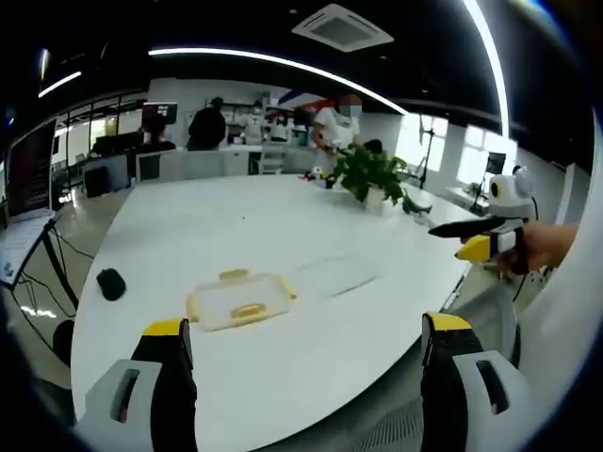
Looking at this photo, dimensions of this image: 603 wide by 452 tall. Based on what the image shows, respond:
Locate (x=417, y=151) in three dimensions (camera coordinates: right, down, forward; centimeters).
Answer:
(332.9, -224.7, 499.7)

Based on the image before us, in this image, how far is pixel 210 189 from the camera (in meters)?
0.881

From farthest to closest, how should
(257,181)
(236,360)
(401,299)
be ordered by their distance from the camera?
1. (257,181)
2. (401,299)
3. (236,360)

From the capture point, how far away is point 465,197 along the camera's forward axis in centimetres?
274.0

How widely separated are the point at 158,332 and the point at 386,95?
6447 mm

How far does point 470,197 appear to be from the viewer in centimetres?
297.0

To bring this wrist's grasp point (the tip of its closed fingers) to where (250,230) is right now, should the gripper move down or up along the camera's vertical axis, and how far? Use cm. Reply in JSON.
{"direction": "up", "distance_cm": 3.9}

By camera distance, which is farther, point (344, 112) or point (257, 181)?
point (344, 112)

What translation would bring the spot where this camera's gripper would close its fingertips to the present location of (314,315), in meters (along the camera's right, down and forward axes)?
(0.017, 0.111, 0.211)

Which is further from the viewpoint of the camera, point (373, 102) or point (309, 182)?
point (373, 102)

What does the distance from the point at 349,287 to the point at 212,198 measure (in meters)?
0.666

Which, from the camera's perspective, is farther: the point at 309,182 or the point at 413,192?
the point at 413,192

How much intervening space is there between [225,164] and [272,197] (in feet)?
1.624

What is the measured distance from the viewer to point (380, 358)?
0.259 metres

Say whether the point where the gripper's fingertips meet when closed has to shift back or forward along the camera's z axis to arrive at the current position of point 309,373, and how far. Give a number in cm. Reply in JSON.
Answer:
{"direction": "forward", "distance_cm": 10.6}

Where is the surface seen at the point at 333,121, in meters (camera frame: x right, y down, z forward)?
(0.238, -0.939, 1.596)

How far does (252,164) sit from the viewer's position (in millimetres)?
2976

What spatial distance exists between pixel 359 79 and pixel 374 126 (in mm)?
2205

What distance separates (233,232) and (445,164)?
5995 millimetres

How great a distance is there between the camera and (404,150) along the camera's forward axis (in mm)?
5326

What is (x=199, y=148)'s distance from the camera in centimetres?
208.4

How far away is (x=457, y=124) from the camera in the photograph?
3892 millimetres

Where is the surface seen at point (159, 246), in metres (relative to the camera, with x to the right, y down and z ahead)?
(-0.389, 0.053, 0.425)

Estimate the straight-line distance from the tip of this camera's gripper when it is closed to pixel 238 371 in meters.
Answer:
0.200

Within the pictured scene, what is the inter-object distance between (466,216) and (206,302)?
5.791 feet

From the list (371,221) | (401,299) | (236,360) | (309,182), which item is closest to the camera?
(236,360)

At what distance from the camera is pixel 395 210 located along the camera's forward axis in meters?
0.999
